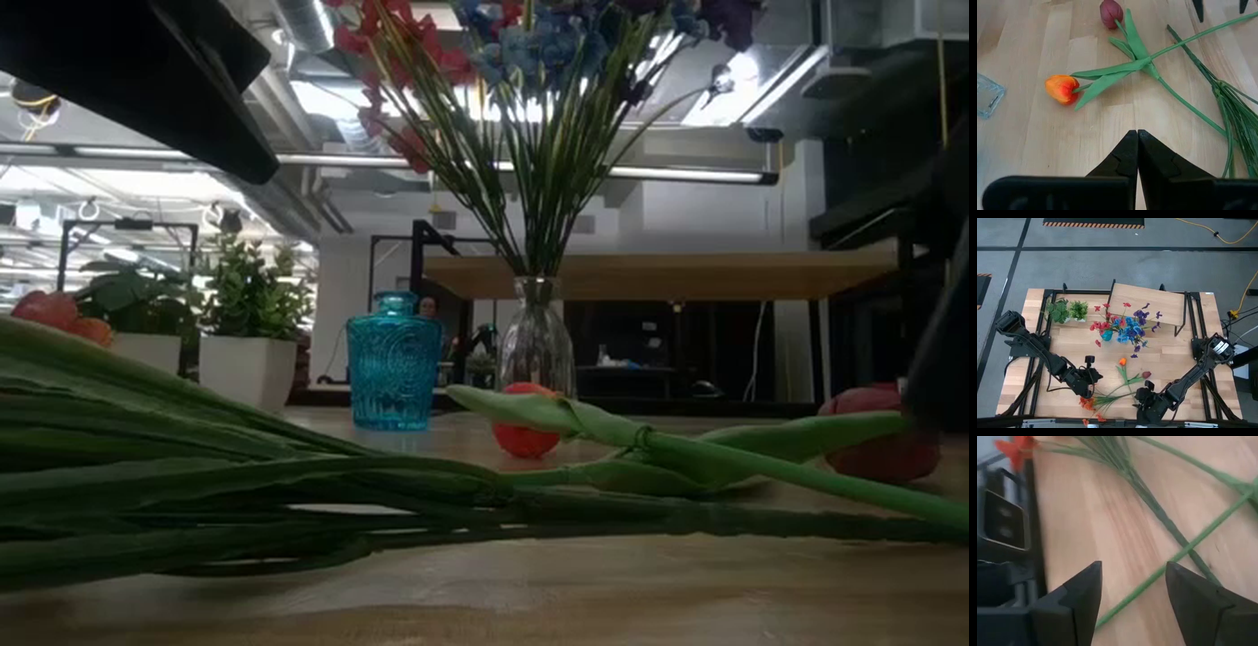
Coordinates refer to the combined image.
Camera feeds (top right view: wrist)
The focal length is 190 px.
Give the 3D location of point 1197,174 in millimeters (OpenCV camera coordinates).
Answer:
(25, 22, 59)

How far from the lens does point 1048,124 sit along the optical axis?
0.802ft

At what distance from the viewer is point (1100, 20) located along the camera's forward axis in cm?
31.6

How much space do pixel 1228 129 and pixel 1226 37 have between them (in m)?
0.134

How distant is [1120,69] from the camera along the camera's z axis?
0.754 ft

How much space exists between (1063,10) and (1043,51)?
0.096 m

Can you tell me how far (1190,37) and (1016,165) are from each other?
0.274 metres

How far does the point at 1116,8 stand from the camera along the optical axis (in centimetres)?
27.5

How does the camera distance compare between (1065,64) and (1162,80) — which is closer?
(1162,80)

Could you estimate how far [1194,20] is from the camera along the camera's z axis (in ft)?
0.915

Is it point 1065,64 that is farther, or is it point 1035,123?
point 1065,64

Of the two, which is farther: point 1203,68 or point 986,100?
point 986,100

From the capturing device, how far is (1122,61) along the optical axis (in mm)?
269

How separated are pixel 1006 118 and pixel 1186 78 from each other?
24.8 cm

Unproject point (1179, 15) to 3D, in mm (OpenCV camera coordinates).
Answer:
(94, -136, 289)

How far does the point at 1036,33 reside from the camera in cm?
33.3

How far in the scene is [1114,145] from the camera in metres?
0.217
